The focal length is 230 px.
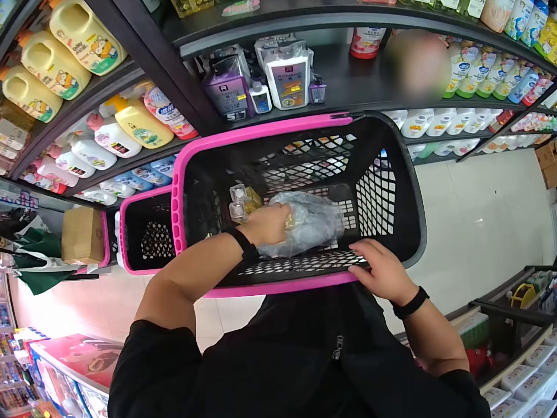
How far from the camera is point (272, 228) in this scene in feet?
1.597

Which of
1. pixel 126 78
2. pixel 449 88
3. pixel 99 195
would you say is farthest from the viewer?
pixel 99 195

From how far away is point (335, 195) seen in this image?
903 millimetres

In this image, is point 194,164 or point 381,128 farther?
point 194,164

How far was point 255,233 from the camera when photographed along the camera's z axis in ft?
1.497

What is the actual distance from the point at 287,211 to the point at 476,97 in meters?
0.827

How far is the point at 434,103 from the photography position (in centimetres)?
55.1

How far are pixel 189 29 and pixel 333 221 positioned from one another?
30.75 inches

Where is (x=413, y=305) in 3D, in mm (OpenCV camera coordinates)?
(241, 176, 334)

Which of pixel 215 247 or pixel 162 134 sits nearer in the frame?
pixel 215 247

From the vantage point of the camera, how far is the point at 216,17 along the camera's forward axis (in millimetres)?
320

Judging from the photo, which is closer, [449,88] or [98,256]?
[449,88]

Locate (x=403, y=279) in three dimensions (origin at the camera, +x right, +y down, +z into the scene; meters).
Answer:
(0.221, 0.126, 0.349)

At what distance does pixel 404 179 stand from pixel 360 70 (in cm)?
46.0

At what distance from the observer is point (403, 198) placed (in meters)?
0.498

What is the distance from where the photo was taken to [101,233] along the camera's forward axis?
0.949 m

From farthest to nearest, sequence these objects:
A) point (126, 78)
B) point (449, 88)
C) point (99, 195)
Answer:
point (99, 195), point (449, 88), point (126, 78)

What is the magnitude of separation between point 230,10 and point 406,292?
0.599 m

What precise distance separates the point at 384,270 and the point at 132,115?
2.186 feet

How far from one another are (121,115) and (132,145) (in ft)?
0.451

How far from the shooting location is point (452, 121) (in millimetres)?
744

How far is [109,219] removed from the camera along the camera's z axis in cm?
102.7

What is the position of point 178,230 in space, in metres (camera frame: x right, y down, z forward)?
(-0.231, 0.050, 0.492)
